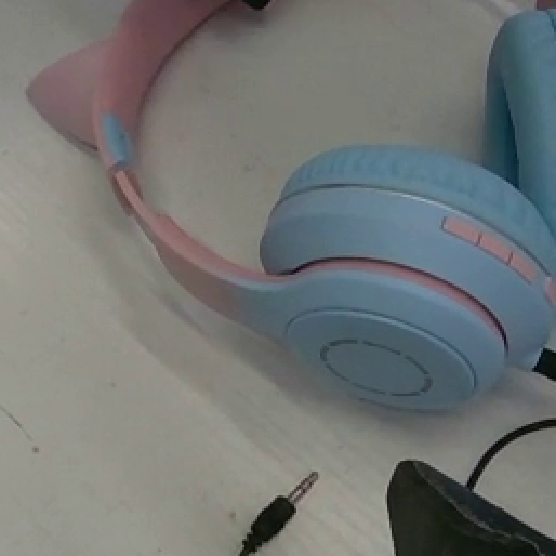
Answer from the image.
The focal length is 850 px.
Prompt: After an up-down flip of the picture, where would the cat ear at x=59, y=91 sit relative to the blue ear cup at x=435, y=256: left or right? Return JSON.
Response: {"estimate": "left"}

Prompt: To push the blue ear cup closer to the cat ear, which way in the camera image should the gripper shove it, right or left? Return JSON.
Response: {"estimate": "left"}

